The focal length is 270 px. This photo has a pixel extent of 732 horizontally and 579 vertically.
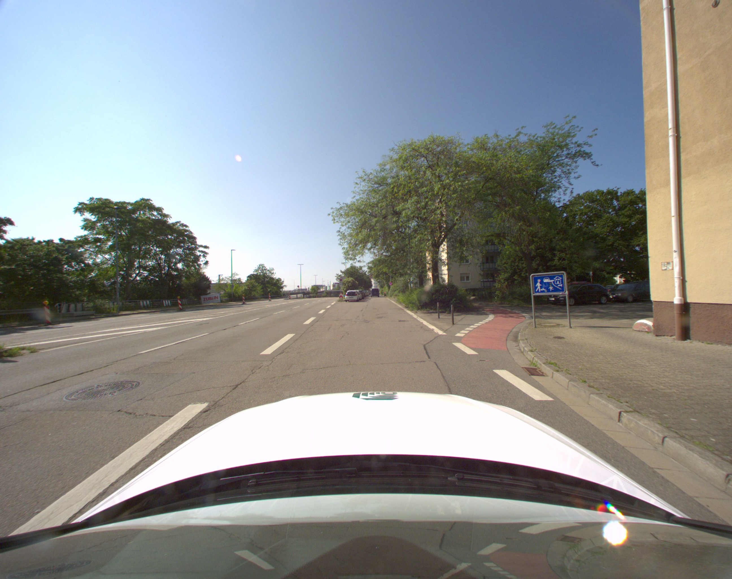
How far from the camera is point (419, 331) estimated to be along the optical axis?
9.72 meters

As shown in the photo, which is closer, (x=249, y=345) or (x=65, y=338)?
(x=249, y=345)

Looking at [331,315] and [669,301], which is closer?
[669,301]

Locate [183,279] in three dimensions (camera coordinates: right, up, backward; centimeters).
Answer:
(-2995, 131, -4373)

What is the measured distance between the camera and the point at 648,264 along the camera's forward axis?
6.85m

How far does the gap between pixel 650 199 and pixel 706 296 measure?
260cm

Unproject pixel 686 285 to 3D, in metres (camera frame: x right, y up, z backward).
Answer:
(7.06, 0.04, -6.12)

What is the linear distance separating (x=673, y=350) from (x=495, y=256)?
41.0 metres

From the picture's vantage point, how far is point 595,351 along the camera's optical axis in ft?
18.4

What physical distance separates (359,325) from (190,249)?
40.0 metres

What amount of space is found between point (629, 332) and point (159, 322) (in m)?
19.0

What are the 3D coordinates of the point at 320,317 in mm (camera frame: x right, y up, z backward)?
(-2765, -1618, -14946)

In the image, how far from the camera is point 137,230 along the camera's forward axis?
30.9 meters

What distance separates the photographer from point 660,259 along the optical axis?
262 inches

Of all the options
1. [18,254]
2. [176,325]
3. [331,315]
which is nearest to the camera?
[176,325]

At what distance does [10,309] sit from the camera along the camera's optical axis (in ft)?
61.0

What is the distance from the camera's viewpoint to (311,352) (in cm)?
662

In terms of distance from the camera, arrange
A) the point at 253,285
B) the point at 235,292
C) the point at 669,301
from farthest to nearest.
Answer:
the point at 253,285
the point at 235,292
the point at 669,301

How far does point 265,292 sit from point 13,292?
56047 mm

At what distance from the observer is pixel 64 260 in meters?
22.3

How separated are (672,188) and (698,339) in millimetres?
3361

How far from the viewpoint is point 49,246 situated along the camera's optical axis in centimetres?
2563

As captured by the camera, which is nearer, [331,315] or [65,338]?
[65,338]
